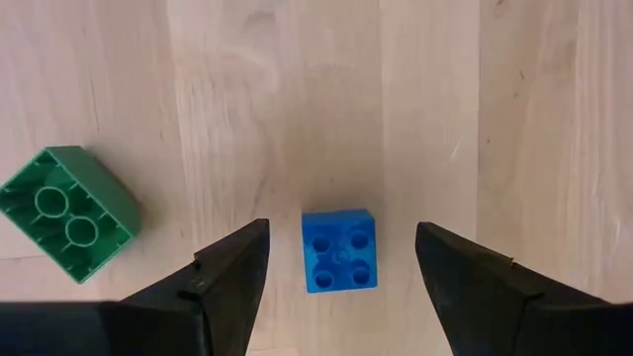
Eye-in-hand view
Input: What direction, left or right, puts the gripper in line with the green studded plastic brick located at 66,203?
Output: Left.
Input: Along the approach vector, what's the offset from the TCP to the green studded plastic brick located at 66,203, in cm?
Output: Estimated 1.9 cm.
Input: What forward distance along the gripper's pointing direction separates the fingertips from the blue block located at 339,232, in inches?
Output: Roughly 0.7 in.
